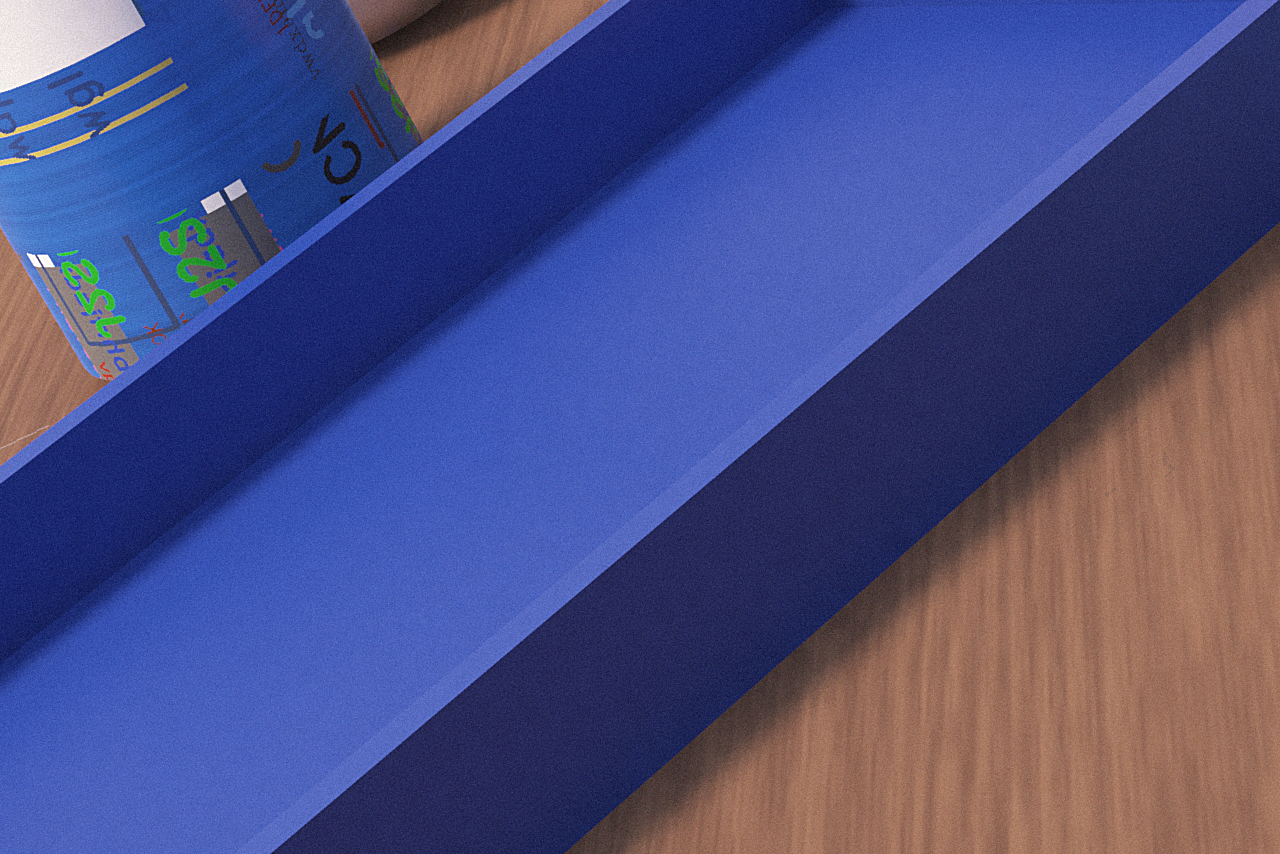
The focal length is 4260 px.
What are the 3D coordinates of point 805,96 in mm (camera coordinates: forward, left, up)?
(783, -30, 61)

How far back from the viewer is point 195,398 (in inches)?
29.36

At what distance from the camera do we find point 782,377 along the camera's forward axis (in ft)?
2.224

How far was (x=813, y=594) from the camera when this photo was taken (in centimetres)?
60.3

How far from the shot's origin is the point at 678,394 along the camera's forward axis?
692mm

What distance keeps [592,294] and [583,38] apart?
0.063m

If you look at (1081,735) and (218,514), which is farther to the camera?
(218,514)

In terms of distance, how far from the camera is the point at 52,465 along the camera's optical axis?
731 millimetres

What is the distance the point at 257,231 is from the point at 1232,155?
0.219m

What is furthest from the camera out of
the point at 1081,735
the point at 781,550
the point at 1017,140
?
the point at 1017,140

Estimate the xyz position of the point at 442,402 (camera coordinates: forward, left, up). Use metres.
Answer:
(0.736, 0.034, 0.004)

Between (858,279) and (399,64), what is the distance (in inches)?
9.88

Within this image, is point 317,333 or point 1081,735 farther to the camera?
point 317,333

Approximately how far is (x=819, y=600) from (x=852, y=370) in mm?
33

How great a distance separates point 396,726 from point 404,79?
0.364 meters

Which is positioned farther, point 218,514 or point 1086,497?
point 218,514

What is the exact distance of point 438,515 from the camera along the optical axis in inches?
27.35

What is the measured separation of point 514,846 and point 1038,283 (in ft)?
0.385

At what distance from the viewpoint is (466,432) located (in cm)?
72.0

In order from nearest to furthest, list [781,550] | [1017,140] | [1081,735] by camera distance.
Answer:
1. [1081,735]
2. [781,550]
3. [1017,140]

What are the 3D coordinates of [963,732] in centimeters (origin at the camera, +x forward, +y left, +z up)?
(56.0, -4.3, -4.0)

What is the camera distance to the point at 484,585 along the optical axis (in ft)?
2.174

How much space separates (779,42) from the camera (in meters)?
0.812
